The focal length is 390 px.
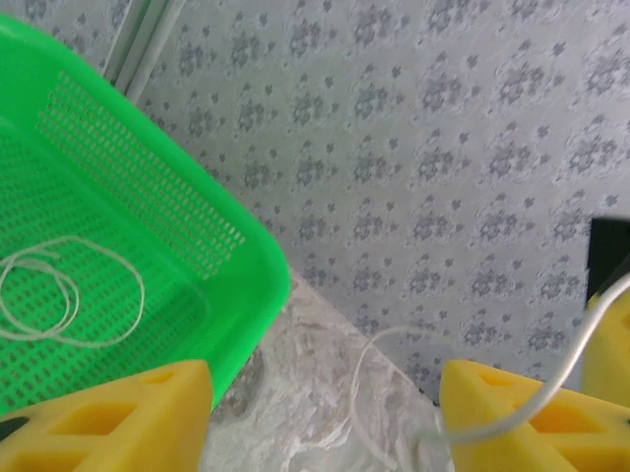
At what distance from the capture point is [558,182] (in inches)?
18.15

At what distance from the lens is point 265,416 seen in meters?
0.372

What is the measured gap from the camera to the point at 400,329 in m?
0.611

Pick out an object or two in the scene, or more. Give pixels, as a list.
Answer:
- coiled whitish wire (59, 295)

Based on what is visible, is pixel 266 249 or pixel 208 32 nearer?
pixel 266 249

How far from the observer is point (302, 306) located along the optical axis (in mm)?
510

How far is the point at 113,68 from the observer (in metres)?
0.552

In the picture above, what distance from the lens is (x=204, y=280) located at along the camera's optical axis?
0.409 metres

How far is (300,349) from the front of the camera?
1.505 ft

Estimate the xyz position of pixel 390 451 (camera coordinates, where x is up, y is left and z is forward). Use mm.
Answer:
(-250, -82, 444)

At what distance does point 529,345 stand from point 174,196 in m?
0.518

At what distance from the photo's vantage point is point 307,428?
0.394 m

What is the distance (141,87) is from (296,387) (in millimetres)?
494

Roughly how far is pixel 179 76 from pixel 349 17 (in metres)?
0.263

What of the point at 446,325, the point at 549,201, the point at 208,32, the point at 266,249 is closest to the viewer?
the point at 266,249

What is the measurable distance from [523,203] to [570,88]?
0.452 feet

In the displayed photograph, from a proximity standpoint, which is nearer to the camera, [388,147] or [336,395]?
[336,395]

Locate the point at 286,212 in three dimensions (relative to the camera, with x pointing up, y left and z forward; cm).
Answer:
(3.6, 5.0, 59.4)
